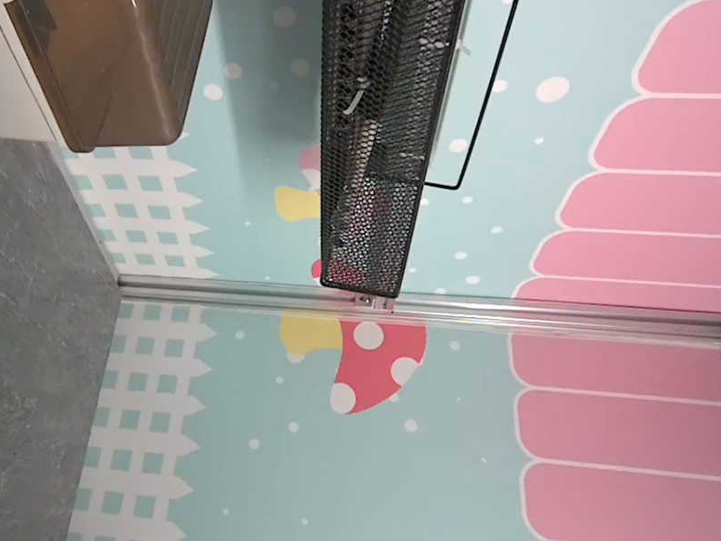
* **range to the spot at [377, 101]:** 0.443 m
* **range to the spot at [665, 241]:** 0.898 m
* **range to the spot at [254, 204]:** 0.824 m
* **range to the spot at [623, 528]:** 0.881 m
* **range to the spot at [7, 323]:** 0.575 m
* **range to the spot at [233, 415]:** 0.903 m
